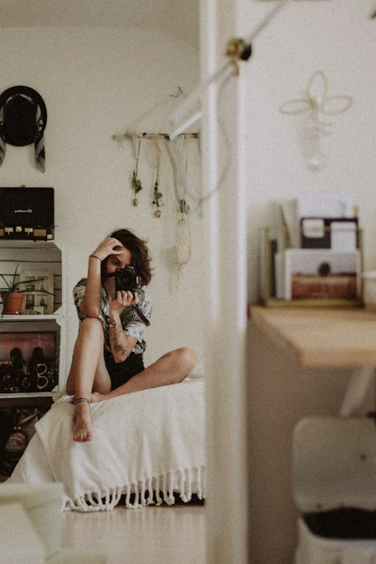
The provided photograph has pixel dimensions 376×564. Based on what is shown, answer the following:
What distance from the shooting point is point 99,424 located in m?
2.92

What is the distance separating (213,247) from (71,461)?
105 centimetres

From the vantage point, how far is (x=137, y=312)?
3.63m

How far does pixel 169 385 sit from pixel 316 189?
45.5 inches

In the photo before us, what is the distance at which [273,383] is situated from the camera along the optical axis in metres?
2.27

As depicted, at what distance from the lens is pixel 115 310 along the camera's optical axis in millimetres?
3501

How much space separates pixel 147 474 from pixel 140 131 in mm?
1835

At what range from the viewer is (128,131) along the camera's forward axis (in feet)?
13.1

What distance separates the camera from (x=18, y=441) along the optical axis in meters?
3.12

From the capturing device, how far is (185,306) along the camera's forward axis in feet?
13.2

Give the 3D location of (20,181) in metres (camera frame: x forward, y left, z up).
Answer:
(3.69, 0.76, 0.46)

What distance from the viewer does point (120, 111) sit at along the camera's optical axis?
12.8ft

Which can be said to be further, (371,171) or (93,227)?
(93,227)

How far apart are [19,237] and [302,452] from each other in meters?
2.02

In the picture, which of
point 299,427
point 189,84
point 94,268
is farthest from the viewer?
point 189,84

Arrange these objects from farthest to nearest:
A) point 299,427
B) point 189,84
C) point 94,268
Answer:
point 189,84
point 94,268
point 299,427

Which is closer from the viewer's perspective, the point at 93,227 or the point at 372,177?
the point at 372,177

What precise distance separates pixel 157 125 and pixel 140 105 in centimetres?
20

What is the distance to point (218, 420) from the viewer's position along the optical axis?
2.24 meters

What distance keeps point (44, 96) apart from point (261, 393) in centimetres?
199

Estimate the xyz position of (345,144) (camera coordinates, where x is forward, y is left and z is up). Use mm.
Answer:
(2237, -432, 377)

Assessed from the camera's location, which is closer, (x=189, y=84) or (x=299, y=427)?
(x=299, y=427)

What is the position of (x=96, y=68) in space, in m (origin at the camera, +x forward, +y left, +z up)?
(3.74, 0.42, 0.99)
